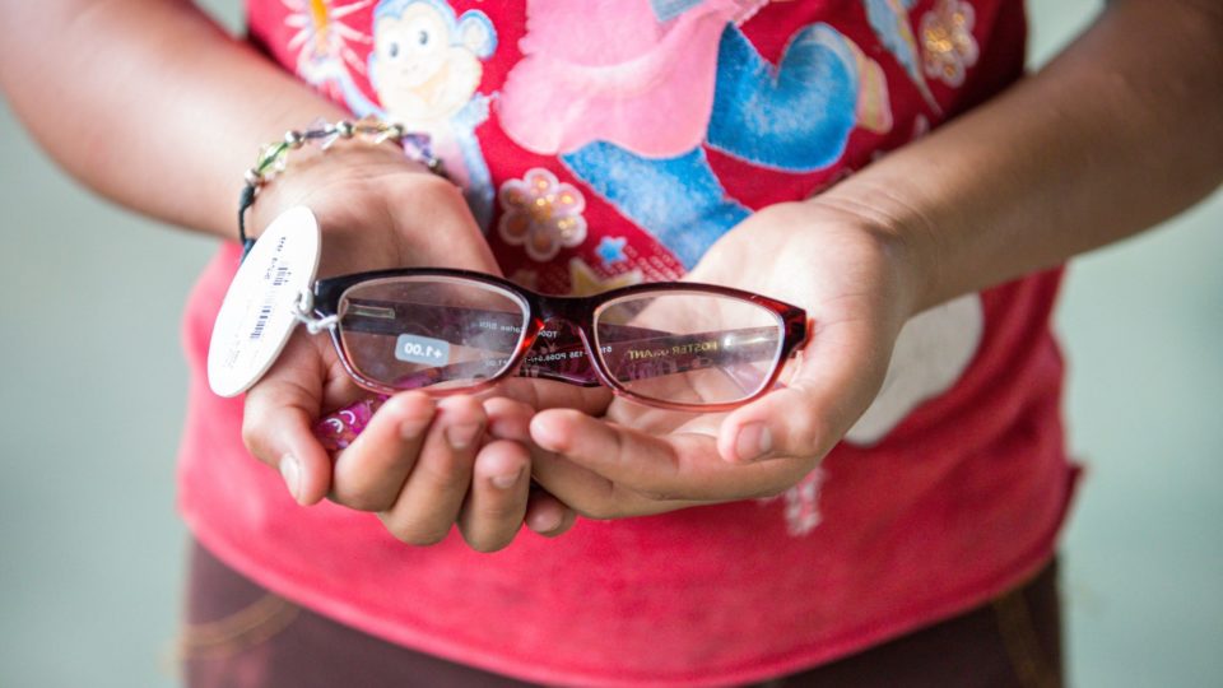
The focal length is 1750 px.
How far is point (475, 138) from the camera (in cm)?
48.0
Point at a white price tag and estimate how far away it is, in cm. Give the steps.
Position in the image: (263, 302)
Edge pixels: (219, 395), (307, 208)
Size in pixels = √((307 - 219)² + (395 - 208)²) = 207 px
Actual size ≈ 5.3 cm
Distance from the camera = focal length × actual size / size in pixels = 1750 × 5.3 / 207 = 44.8 cm
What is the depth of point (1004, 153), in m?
0.492
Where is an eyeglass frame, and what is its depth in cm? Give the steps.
Position in the image: (547, 314)
Edge pixels: (298, 314), (807, 340)
Size in pixels = √((807 - 298)² + (340 - 314)²) = 510 px
Actual size ≈ 13.6 cm
Distance from the camera = focal length × actual size / size in pixels = 1750 × 13.6 / 510 = 46.7 cm
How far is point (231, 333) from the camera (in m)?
0.453
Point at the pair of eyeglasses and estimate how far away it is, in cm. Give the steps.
Position in the image: (554, 338)
Edge pixels: (302, 315), (795, 349)
Size in pixels = √((795 - 302)² + (349 - 315)²) = 494 px
Actual size ≈ 13.4 cm
Distance from the camera = focal length × actual size / size in pixels = 1750 × 13.4 / 494 = 47.5 cm
